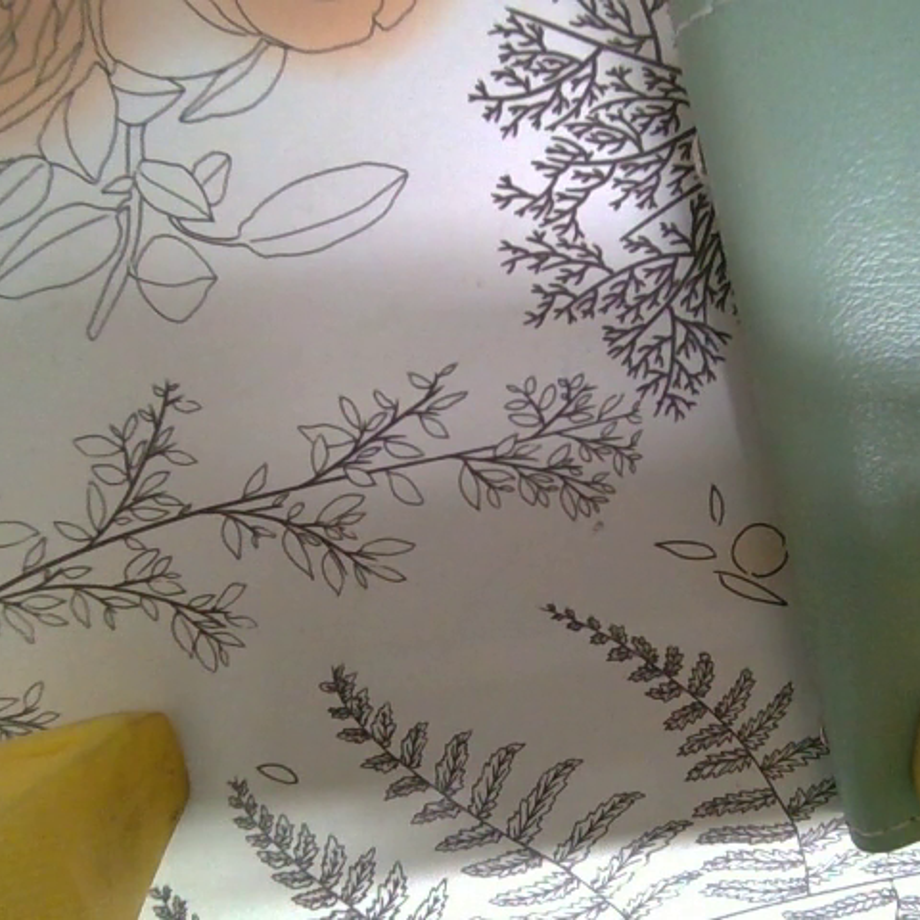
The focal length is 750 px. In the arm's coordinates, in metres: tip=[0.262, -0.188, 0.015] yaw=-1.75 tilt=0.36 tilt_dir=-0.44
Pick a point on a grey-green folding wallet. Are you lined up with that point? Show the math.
Grey-green folding wallet: pixel (919, 161)
Spot straight below the gripper: (539, 723)
Error right in the picture ≈ 0.039 m
Error up in the picture ≈ 0.066 m
Picture right, in the arm's axes = (cos(yaw), sin(yaw)) = (cos(-1.75), sin(-1.75)) = (-0.178, -0.984)
Picture up, in the arm's axes = (-sin(yaw), cos(yaw)) = (0.984, -0.178)
Move = error right * picture right + error up * picture up = 0.039 * (-0.178, -0.984) + 0.066 * (0.984, -0.178) = (0.058, -0.050) m
New position = tip + move = (0.262, -0.188) + (0.058, -0.050) = (0.320, -0.238) m
Length of the move = sqrt(0.058^2 + (-0.050)^2) = 0.077 m
Lined up (within 0.02 m)? 0.077 >= 0.02, so no
